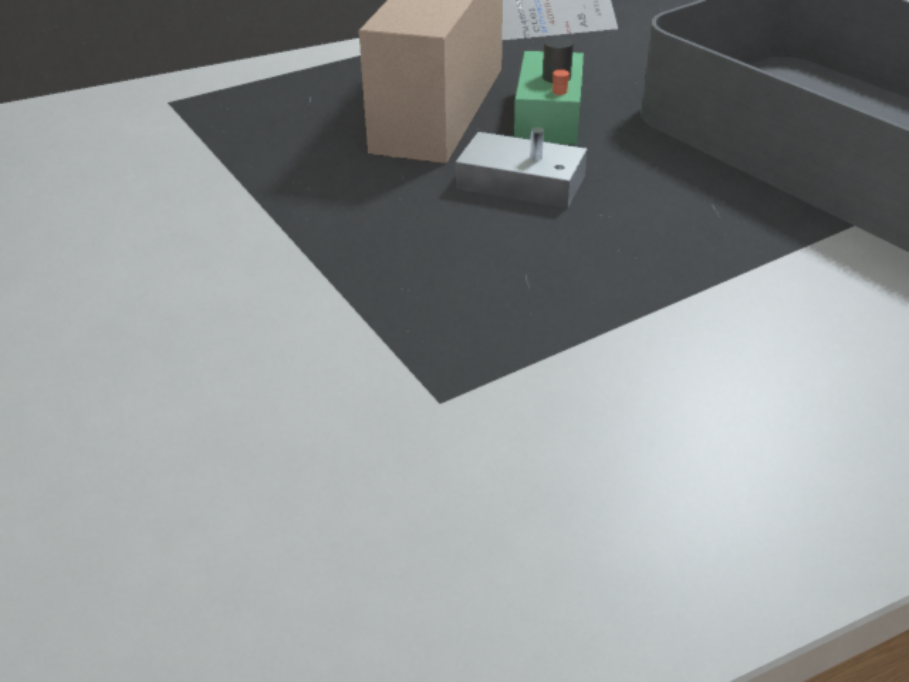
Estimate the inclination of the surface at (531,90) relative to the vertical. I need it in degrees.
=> about 90°
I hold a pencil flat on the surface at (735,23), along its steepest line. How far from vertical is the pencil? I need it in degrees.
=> about 0°
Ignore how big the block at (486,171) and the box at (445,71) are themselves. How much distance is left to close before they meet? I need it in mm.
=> about 19 mm
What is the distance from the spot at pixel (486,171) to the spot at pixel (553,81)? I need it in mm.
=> about 108 mm
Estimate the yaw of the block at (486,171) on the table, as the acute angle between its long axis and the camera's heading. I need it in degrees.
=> about 69°
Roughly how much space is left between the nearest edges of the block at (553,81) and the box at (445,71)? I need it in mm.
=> about 28 mm
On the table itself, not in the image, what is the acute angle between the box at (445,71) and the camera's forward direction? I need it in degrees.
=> about 16°
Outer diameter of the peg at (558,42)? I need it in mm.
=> about 23 mm
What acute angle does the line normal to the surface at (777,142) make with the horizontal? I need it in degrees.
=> about 0°
